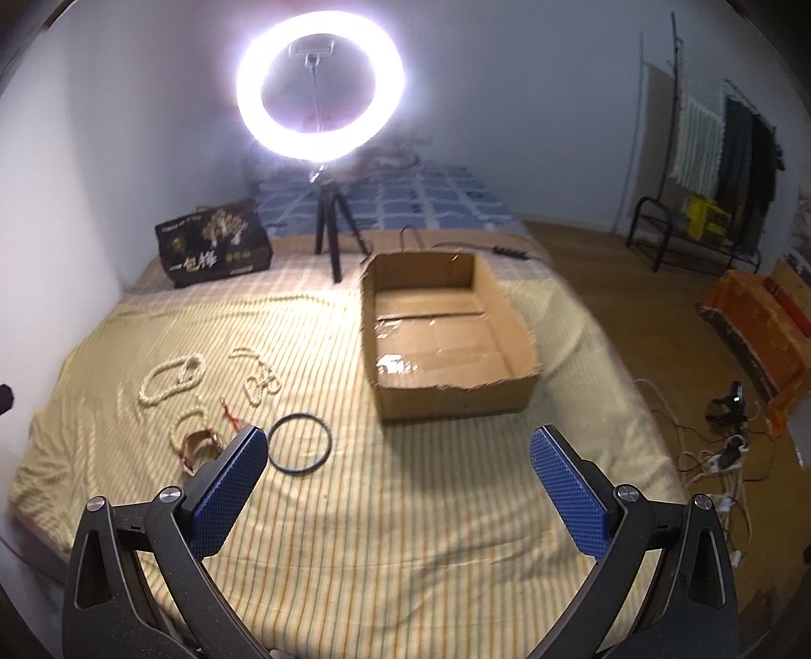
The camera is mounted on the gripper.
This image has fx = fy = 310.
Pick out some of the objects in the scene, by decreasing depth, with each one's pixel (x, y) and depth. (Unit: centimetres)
1. brown cardboard box: [441, 337]; 40.0 cm
2. brown bracelet: [198, 447]; 27.6 cm

